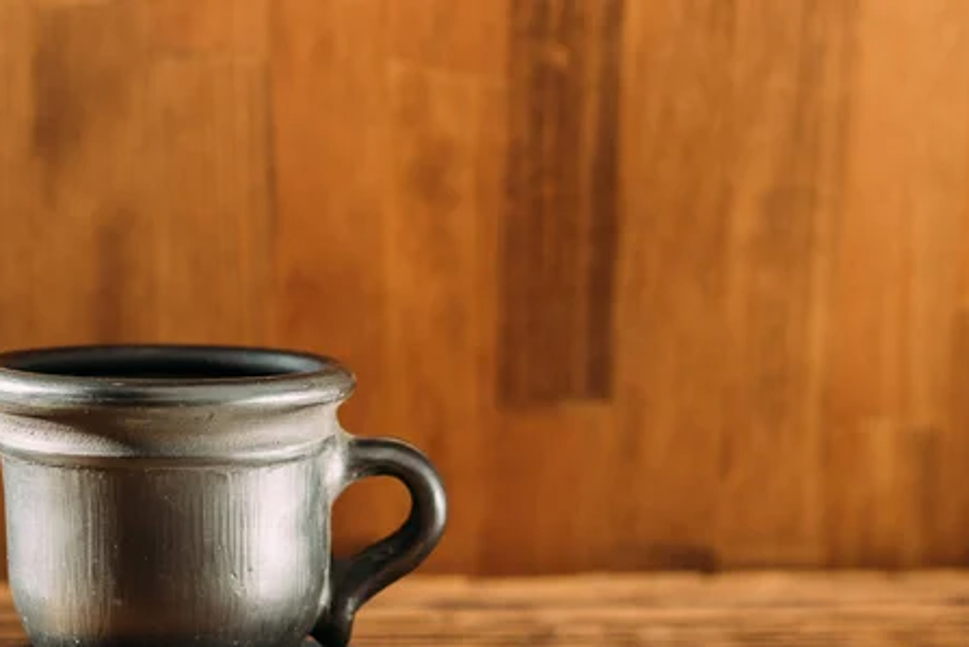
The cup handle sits 62.8 centimeters from the camera.
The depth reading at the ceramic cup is 58.0 centimeters.
